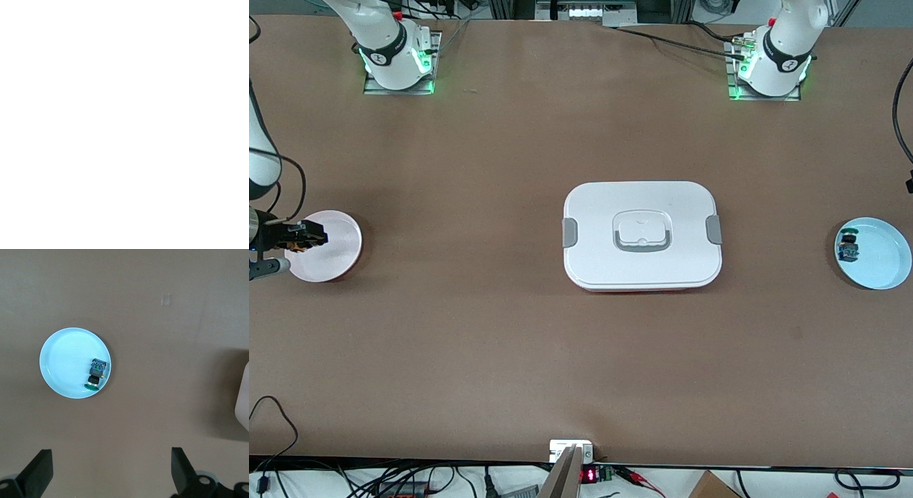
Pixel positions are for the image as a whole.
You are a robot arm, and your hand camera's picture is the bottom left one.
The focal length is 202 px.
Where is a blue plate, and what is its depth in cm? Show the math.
Position in the image: (65, 363)
Endpoints: (39, 363), (111, 363)
Size in pixels = 111 - 39 = 72 px
Physical size: about 18.4 cm
Distance from the camera = focal length * physical size / size in pixels = 202 * 18.4 / 72 = 51.6 cm
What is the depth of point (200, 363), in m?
0.52
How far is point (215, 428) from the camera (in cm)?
56.0
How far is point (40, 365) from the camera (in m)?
0.51
